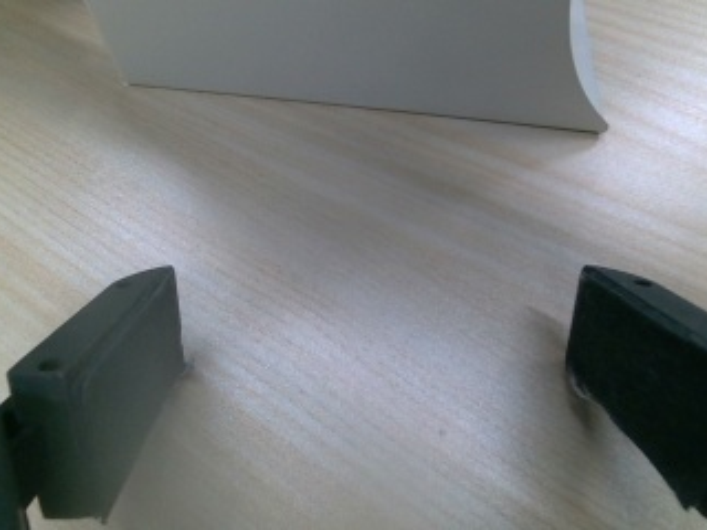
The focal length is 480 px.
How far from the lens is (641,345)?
75 millimetres

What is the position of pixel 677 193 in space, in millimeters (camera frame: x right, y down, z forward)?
(84, -19, 128)

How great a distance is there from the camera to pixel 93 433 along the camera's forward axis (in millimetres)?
57

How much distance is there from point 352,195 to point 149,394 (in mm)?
70

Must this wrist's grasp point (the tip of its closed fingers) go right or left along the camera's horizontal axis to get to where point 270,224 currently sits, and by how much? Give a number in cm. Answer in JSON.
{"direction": "left", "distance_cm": 2.5}

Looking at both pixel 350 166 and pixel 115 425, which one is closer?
pixel 115 425

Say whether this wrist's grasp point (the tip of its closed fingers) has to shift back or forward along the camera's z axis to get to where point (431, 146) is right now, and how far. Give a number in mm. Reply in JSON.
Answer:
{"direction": "forward", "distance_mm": 20}

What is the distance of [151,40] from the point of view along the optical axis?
0.127m

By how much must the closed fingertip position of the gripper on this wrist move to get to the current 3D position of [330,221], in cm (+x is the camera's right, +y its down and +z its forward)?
(-1.0, -1.9, 0.7)

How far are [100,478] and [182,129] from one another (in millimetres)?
100

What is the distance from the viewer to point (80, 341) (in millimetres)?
60

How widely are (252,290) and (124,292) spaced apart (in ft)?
0.124

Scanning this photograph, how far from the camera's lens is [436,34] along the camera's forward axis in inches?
4.53

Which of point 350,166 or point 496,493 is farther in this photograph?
point 350,166

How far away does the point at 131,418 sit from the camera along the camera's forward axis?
0.227 feet

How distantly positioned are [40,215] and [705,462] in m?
0.142

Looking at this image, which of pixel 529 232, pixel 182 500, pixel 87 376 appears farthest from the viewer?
pixel 529 232

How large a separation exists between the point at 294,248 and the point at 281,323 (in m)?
0.019

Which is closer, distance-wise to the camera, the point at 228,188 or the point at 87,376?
the point at 87,376

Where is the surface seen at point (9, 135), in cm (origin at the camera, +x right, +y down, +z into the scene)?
(-9.7, -3.7, 13.0)

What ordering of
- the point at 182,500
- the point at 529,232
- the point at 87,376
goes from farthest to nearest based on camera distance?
1. the point at 529,232
2. the point at 182,500
3. the point at 87,376

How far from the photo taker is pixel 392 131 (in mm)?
135

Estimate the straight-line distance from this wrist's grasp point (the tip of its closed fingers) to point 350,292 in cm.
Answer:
0.5

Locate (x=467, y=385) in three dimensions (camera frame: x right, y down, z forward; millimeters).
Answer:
(24, 25, 102)

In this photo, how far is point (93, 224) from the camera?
117 mm

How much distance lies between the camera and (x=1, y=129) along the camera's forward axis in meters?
0.131

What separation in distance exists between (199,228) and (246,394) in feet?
0.143
